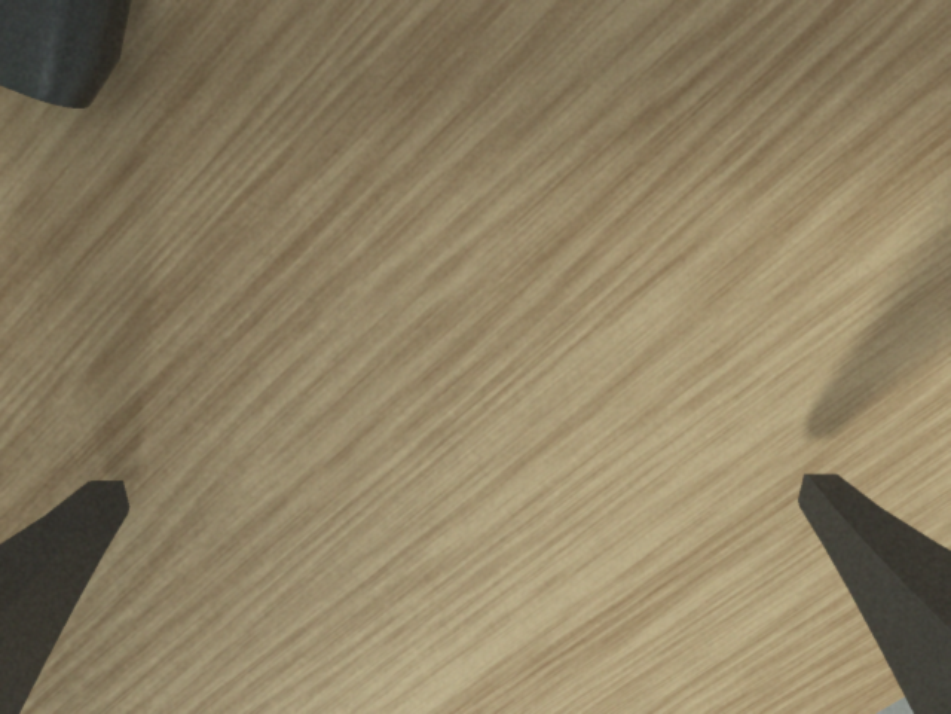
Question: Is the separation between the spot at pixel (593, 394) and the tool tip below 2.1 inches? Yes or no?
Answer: yes

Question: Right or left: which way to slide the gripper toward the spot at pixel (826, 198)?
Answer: right

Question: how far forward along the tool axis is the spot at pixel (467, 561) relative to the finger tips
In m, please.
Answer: 0.005 metres

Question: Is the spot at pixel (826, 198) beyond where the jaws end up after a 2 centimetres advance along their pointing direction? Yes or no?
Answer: no

